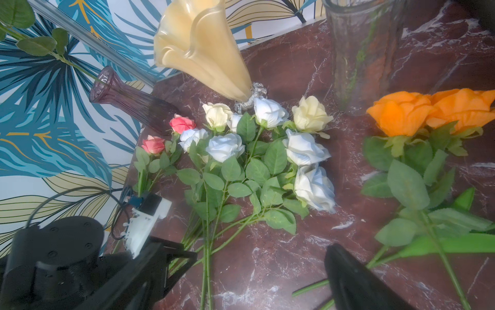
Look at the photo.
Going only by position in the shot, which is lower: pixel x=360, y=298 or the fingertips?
Pixel x=360, y=298.
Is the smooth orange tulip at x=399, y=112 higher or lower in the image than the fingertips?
Higher.
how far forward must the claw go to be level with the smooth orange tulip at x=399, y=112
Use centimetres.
17.3 cm.
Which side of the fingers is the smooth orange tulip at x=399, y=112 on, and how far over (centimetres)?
Right 21.1 cm.
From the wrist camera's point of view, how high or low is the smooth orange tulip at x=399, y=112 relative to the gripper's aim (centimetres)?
Up 2.8 cm.
